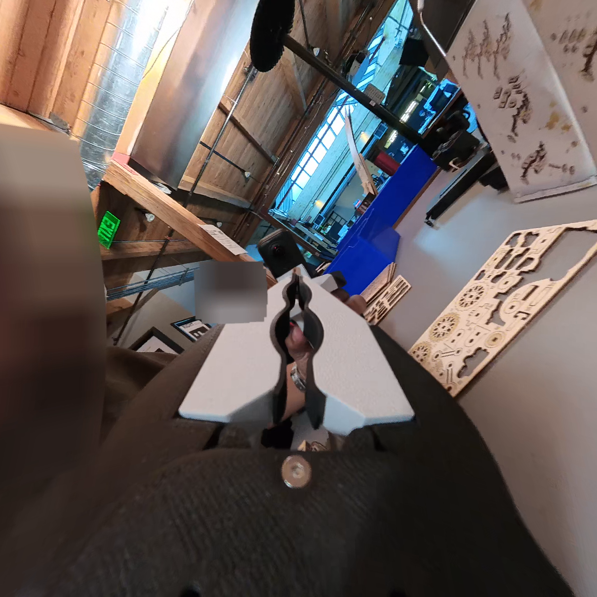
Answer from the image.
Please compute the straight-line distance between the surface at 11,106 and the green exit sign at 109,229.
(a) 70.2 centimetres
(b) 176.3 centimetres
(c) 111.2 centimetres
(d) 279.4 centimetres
c

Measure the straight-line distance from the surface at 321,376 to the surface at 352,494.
3.1 centimetres

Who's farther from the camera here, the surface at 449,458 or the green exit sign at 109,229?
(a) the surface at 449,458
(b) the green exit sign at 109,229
b

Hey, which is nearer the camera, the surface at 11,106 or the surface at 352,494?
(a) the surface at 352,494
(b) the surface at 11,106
a

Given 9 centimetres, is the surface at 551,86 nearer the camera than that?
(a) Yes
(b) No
b

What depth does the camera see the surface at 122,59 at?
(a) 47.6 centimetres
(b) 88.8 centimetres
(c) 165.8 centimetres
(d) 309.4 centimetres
c

